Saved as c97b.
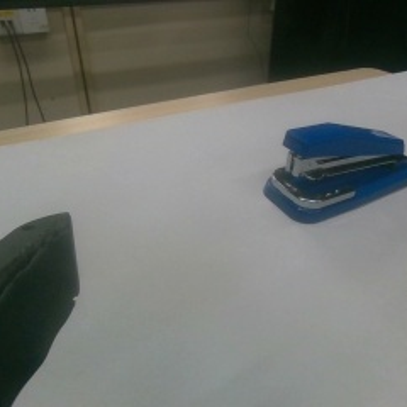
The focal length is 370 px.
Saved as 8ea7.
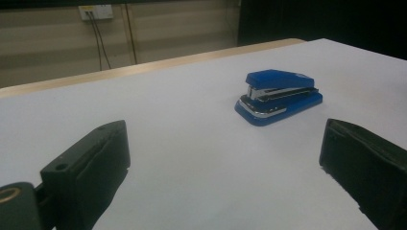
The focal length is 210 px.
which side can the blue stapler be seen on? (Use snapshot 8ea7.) right
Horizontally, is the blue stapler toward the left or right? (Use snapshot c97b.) right
